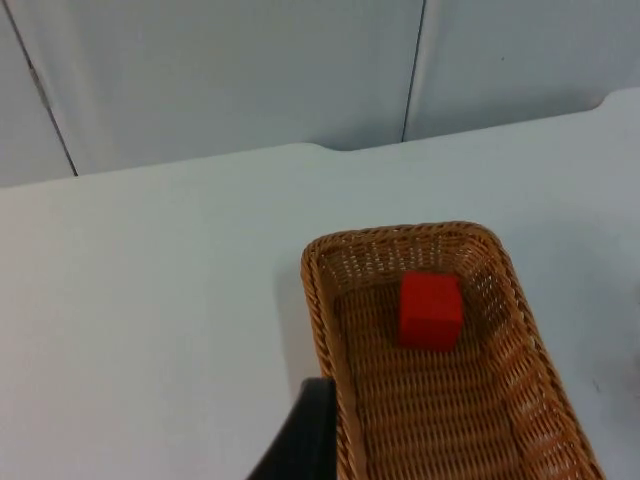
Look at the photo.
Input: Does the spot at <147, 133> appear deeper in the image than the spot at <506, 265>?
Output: yes
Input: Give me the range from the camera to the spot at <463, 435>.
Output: 20.0 inches
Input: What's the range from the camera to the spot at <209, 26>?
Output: 24.0 inches
